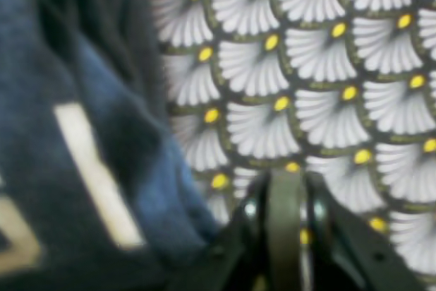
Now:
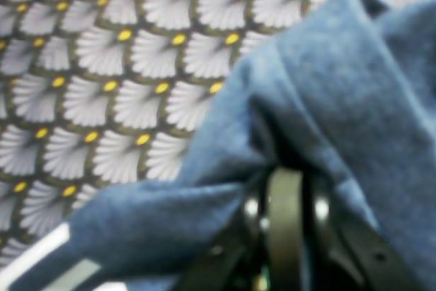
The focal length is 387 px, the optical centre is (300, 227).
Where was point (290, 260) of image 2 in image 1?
moved
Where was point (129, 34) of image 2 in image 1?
out of view
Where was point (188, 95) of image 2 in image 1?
out of view
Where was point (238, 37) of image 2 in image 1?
out of view
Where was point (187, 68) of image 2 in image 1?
out of view
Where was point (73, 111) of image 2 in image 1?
out of view
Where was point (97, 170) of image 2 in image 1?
out of view
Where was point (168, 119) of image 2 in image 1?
out of view
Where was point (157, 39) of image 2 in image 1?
out of view
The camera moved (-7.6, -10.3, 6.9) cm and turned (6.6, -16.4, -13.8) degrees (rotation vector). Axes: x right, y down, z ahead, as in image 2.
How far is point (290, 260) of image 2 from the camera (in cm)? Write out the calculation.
Same point in image 1: it moved, so can't triangulate
Estimated depth ≈ 9.5 cm
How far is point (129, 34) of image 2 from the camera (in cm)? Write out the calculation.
Same point in image 1: out of view, so can't triangulate
Estimated depth ≈ 19.2 cm
